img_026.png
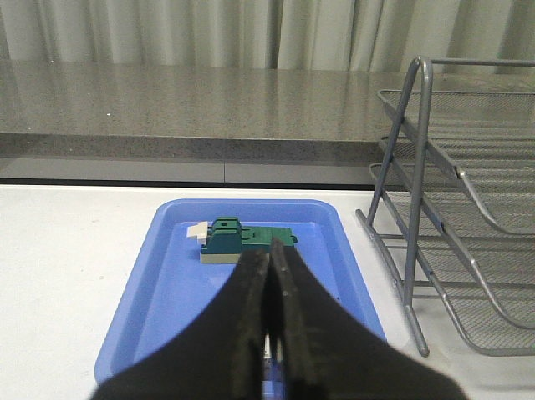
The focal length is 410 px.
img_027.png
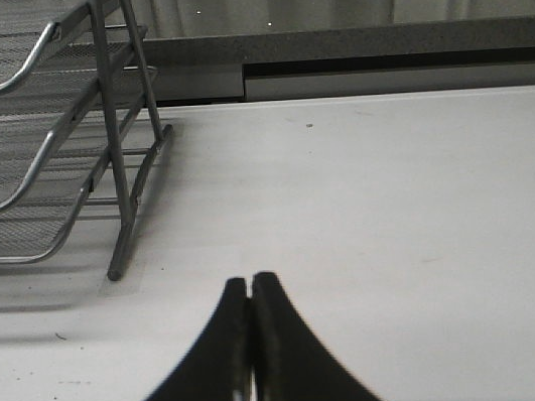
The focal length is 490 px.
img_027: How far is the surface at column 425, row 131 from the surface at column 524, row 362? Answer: 32.7 centimeters.
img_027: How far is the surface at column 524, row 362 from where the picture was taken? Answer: 31.0 centimeters.
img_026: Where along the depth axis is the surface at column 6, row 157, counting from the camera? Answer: 69.4 centimeters.
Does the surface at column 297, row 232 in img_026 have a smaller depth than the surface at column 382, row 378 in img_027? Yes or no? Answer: No.
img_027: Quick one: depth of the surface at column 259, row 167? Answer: 53.2 centimeters.
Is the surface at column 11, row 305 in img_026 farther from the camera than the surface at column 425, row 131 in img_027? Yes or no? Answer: No.
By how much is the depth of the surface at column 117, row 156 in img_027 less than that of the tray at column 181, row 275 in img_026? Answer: 9.5 centimeters.
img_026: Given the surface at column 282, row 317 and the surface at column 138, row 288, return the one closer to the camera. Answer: The surface at column 282, row 317.
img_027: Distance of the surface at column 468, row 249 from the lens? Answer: 40.1 centimeters.
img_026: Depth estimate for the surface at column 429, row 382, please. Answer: 5.9 centimeters.
